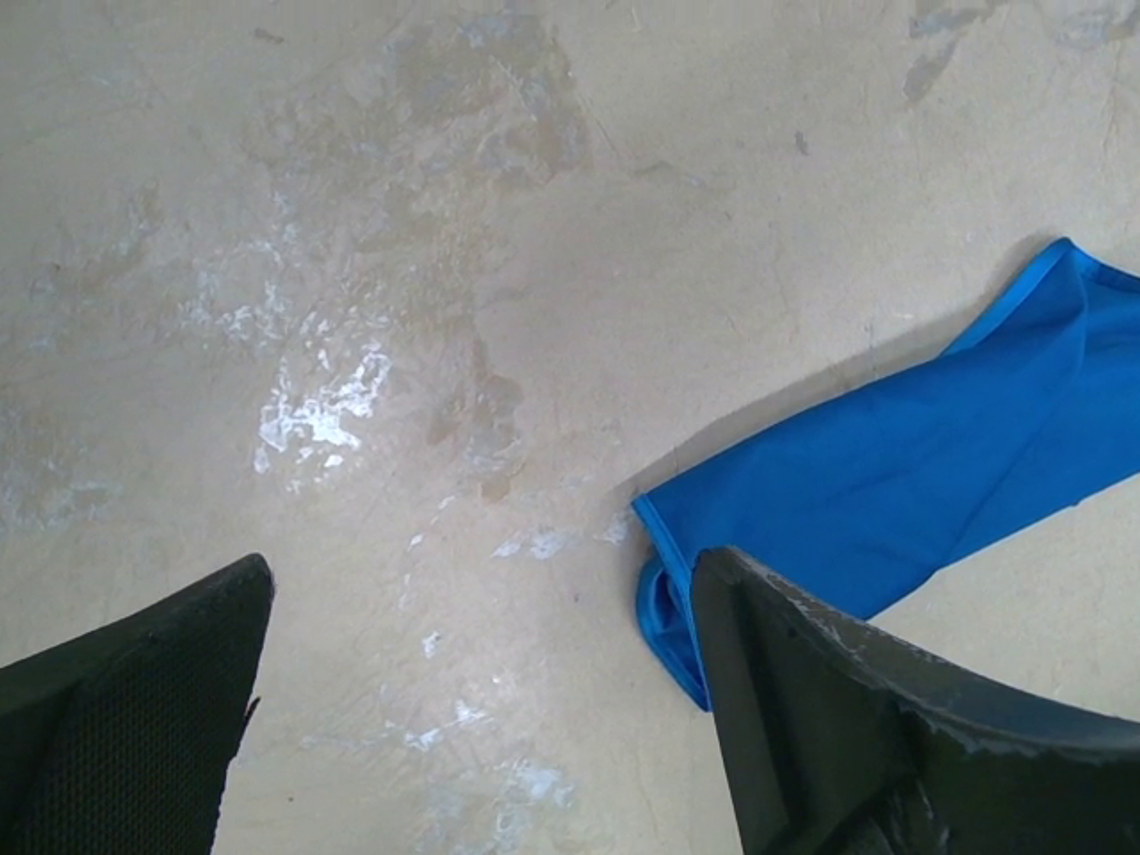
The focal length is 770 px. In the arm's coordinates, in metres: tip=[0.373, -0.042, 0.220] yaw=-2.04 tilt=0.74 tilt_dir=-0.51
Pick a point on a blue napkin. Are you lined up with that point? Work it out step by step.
Blue napkin: at (1085, 383)
Spot straight below the gripper: (495, 447)
Error right in the image ~ 0.252 m
Error up in the image ~ 0.033 m
Image right, in the arm's axes = (cos(yaw), sin(yaw)) = (cos(-2.04), sin(-2.04)) = (-0.452, -0.892)
Image up, in the arm's axes = (-sin(yaw), cos(yaw)) = (0.892, -0.452)
Move = error right * image right + error up * image up = 0.252 * (-0.452, -0.892) + 0.033 * (0.892, -0.452) = (-0.084, -0.240) m
Goal = tip + move = (0.373, -0.042) + (-0.084, -0.240) = (0.289, -0.282) m
Length of the move = sqrt((-0.084)**2 + (-0.240)**2) = 0.254 m
Lined up (within 0.02 m)? 0.254 >= 0.02, so no
